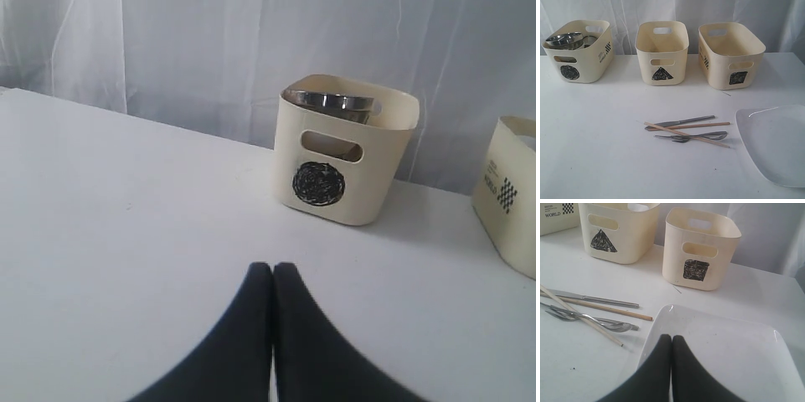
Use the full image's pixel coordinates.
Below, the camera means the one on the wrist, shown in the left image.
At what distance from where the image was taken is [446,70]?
68.5 cm

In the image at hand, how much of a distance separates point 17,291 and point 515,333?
18.21 inches

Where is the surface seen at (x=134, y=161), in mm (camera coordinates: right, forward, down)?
(-198, 621, -32)

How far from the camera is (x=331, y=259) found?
18.56 inches

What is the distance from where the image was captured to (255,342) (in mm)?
77

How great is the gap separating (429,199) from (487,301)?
246mm

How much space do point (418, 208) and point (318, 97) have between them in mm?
249

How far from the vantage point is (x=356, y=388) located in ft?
0.202

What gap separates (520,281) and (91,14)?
82.8 centimetres

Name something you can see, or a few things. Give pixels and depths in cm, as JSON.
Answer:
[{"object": "circle bin", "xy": [344, 150], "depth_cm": 49.9}]

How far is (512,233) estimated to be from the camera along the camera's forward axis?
0.506 meters

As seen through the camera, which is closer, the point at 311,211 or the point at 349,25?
the point at 311,211

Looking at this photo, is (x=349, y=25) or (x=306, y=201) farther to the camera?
(x=349, y=25)

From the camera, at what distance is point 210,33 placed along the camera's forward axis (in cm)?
75.4

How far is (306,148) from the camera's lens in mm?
509

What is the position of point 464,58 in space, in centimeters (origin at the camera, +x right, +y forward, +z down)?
(32.0, 67.1, -20.0)

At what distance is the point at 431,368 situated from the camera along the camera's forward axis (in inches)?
13.75

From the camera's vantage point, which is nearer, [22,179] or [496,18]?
[22,179]
